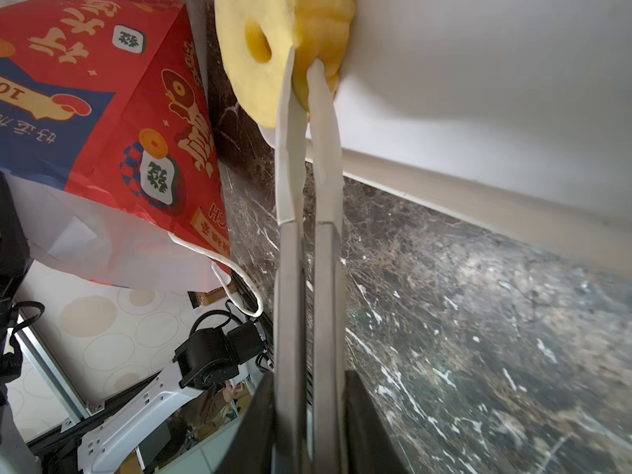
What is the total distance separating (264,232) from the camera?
1.208 feet

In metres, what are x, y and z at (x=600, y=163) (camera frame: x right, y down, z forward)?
(0.087, -0.021, 0.082)

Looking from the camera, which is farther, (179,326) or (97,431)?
(179,326)

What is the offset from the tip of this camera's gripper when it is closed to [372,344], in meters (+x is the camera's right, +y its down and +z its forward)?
(0.050, 0.035, 0.131)

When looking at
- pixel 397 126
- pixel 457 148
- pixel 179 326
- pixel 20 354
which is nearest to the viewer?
pixel 457 148

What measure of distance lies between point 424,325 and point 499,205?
0.090m

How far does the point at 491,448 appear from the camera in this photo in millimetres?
155

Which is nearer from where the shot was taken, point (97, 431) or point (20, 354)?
point (20, 354)

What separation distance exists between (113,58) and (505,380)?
34.7cm

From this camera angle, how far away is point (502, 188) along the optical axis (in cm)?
10.7

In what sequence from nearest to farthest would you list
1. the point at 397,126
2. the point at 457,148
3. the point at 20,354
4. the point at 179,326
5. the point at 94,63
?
the point at 457,148 < the point at 397,126 < the point at 94,63 < the point at 20,354 < the point at 179,326

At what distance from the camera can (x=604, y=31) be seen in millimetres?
73

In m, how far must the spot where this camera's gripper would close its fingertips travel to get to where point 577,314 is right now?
0.104

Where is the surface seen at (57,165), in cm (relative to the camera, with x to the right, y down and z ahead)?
(-17.2, -4.4, 17.3)

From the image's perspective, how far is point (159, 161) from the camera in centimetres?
22.4

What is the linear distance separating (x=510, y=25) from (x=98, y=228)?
34.4 centimetres

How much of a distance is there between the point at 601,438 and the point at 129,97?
0.341 metres

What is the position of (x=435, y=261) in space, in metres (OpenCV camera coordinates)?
(0.066, 0.013, 0.147)

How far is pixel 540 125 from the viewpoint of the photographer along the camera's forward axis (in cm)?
9.1

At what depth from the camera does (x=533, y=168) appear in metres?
0.096

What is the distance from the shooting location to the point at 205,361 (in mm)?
437

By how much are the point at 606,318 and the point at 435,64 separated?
0.110 meters

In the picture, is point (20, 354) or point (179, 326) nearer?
point (20, 354)

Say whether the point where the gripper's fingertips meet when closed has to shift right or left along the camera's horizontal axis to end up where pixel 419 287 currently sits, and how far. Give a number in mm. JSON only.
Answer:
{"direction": "right", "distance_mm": 65}

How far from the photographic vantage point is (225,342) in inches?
18.47

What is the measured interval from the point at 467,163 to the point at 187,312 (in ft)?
2.648

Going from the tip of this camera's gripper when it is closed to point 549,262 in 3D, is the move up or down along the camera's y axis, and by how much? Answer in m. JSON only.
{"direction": "up", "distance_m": 0.041}
